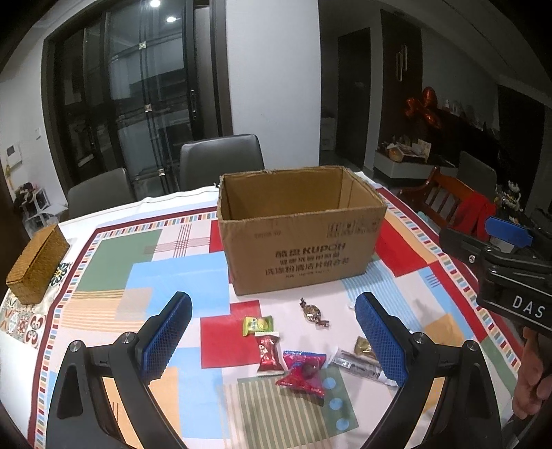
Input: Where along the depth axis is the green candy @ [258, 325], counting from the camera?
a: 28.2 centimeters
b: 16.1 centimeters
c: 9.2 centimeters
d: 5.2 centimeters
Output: a
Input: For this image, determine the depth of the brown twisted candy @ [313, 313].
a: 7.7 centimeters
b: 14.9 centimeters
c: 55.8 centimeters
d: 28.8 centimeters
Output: d
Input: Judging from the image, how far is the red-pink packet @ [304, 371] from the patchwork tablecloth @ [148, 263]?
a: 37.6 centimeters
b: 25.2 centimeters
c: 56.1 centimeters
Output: a
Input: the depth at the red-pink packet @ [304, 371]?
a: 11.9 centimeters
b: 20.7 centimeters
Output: b
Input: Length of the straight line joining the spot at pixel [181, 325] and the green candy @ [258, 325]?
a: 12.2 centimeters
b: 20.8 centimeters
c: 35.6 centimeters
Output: b
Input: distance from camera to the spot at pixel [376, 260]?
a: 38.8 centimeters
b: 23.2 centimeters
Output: a
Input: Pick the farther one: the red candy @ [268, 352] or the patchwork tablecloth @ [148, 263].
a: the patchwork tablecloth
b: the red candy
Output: a
